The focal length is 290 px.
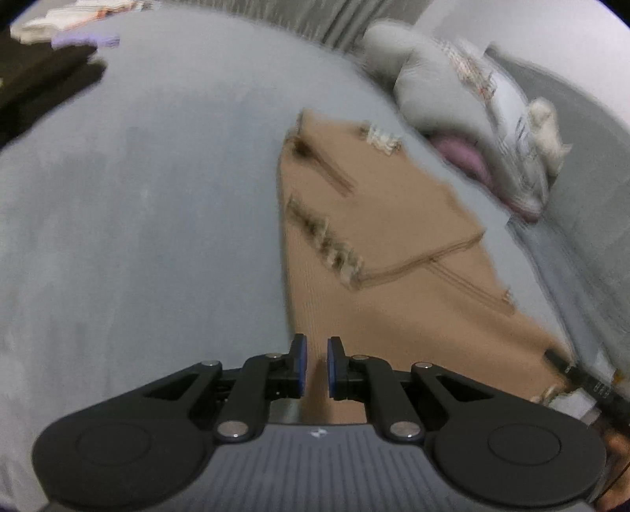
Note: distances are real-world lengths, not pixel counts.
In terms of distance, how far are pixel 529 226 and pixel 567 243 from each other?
0.171 metres

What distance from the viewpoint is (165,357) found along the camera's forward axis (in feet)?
0.470

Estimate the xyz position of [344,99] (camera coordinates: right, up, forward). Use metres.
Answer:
(0.062, 0.404, 0.589)

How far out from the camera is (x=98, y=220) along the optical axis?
0.162m

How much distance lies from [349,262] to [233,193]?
0.116 metres

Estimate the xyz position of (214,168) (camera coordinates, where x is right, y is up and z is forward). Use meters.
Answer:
(-0.096, 0.098, 0.248)

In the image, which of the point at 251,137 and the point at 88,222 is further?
the point at 251,137

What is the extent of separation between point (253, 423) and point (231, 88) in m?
0.454

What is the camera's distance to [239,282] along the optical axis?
195 mm

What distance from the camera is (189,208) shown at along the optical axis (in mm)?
209

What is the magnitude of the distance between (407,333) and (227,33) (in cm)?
90.6

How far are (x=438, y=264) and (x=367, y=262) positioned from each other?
11.0 centimetres

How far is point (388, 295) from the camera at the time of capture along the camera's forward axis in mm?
236

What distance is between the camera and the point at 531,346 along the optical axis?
25.8cm

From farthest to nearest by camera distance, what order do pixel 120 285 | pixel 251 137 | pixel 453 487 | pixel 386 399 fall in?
pixel 251 137 > pixel 120 285 > pixel 386 399 > pixel 453 487

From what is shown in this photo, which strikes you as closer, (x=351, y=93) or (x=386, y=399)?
(x=386, y=399)

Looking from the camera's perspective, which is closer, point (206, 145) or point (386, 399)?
point (386, 399)

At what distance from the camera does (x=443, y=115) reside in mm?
653

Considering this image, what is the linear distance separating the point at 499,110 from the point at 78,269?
38.95 inches

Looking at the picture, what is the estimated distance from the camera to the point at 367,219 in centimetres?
28.4

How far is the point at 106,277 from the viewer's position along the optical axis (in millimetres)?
147

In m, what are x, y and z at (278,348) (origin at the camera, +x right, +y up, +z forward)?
(-0.025, -0.047, 0.181)

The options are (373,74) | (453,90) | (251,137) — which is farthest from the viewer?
(373,74)
